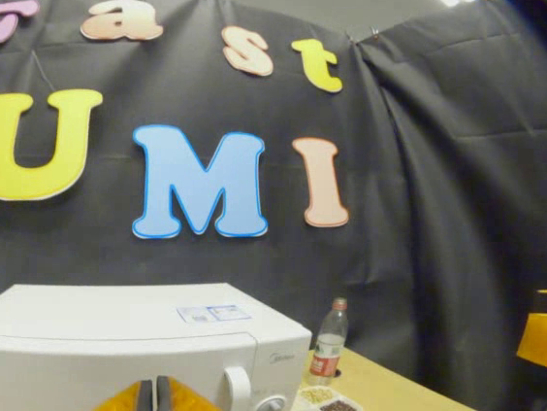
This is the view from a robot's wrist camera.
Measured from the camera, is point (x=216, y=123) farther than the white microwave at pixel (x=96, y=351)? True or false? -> True
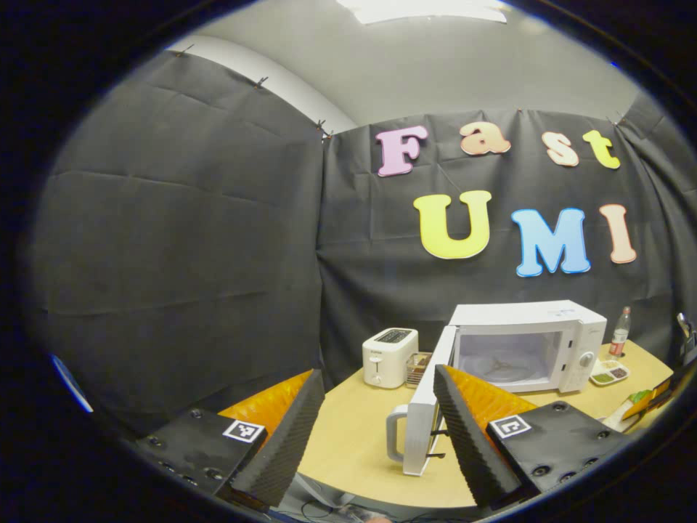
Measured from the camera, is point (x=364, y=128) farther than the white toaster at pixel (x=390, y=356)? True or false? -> True
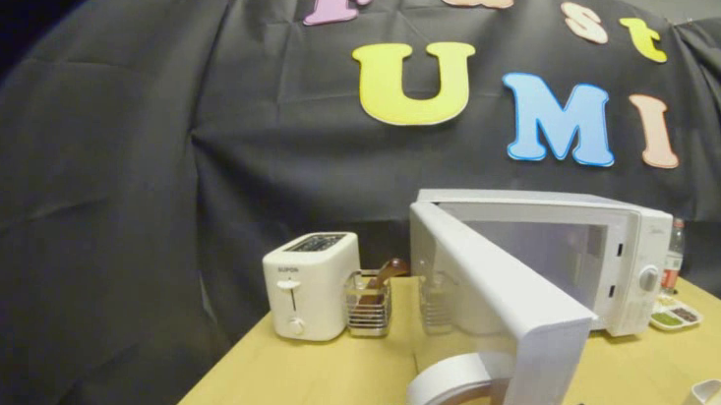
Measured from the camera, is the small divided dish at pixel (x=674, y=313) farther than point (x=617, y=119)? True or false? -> False
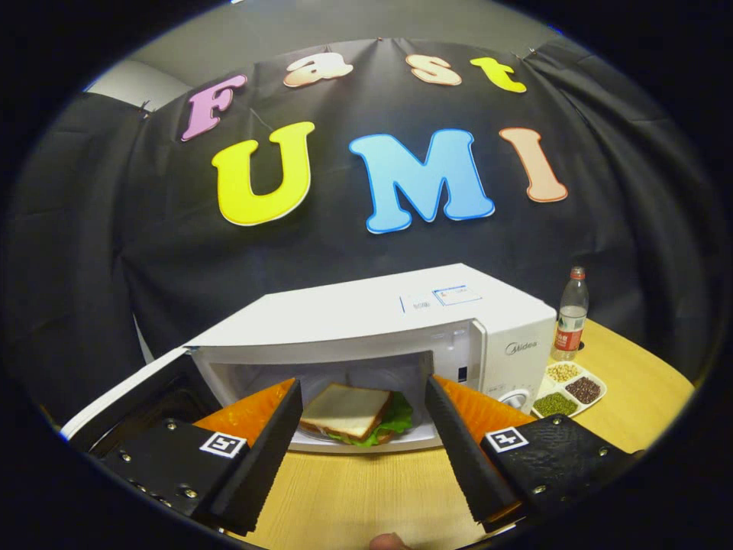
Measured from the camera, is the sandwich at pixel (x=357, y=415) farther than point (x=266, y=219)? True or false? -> False
